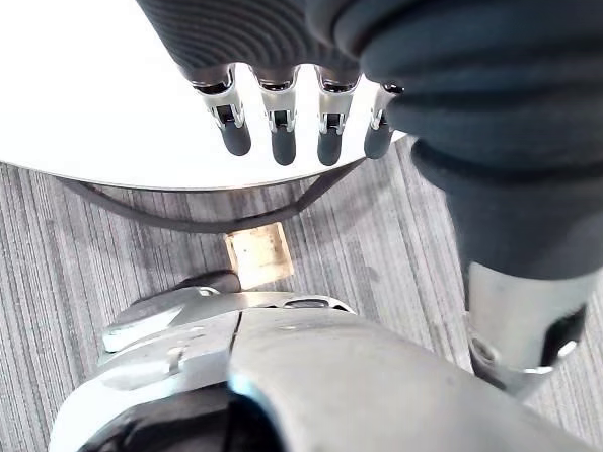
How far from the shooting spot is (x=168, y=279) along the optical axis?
0.630 metres

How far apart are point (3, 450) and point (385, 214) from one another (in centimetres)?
87.3

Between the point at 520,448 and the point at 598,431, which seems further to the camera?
the point at 598,431

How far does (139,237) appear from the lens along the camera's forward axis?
0.634m

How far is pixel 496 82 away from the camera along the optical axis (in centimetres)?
4.8

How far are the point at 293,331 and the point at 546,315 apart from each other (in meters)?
0.107

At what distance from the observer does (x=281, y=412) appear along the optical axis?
97 mm

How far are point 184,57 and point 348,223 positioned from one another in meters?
0.575

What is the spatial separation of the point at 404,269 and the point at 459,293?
143 millimetres

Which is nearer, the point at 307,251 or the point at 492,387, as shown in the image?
the point at 492,387

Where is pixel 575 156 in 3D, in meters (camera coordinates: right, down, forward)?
(0.046, -0.012, 0.050)

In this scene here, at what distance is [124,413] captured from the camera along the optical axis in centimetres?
14.3

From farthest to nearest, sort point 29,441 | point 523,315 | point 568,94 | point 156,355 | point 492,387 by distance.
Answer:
point 29,441 > point 156,355 > point 492,387 > point 523,315 > point 568,94

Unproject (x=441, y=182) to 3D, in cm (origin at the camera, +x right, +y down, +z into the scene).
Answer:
(3.1, -1.0, 6.8)

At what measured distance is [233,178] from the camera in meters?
0.271

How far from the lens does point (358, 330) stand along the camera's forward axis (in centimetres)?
14.9

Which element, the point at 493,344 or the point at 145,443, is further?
the point at 145,443

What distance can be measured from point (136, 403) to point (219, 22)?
0.161 m

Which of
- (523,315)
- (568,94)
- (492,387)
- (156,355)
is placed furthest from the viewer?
(156,355)

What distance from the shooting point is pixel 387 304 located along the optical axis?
0.635 meters

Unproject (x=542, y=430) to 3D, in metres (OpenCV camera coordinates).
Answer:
(0.076, 0.064, 0.091)

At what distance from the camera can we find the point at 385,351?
12.4 centimetres

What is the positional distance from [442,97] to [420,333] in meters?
0.672
